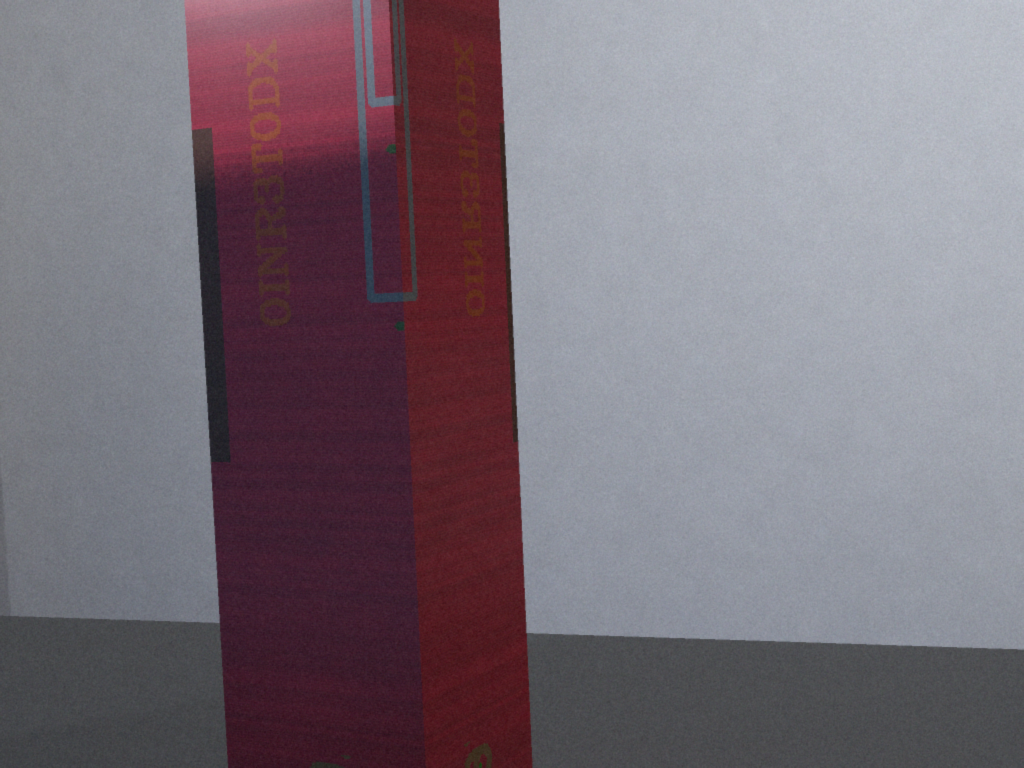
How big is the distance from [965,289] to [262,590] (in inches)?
90.47

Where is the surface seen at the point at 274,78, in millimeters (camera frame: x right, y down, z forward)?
(-42, -55, 271)

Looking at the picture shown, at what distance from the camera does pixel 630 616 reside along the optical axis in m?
2.716

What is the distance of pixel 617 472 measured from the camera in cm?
270.5

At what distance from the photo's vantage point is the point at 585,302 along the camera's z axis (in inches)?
106.51

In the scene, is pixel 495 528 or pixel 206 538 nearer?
pixel 495 528

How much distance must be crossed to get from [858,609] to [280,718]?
2370 millimetres

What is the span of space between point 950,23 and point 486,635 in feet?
7.631

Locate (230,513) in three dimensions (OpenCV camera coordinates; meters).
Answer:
(-0.053, 0.024, 0.284)

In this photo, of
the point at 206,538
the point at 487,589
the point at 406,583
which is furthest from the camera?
the point at 206,538

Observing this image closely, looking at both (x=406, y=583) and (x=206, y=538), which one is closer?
(x=406, y=583)

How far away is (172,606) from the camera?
3.128 metres

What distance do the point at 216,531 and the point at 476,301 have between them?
65 mm

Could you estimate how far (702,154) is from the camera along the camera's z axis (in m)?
2.597

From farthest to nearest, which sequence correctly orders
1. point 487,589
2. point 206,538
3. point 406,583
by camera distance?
point 206,538, point 487,589, point 406,583

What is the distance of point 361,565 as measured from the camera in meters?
0.270

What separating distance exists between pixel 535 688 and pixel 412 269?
0.747 feet

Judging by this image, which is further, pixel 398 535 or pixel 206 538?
pixel 206 538

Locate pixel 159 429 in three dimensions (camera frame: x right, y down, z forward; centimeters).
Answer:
(-72.0, 9.3, 310.7)

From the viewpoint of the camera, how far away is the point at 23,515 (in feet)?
10.733

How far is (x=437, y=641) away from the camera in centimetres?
27.1

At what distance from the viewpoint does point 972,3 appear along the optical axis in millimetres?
2400

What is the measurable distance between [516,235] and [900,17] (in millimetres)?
759
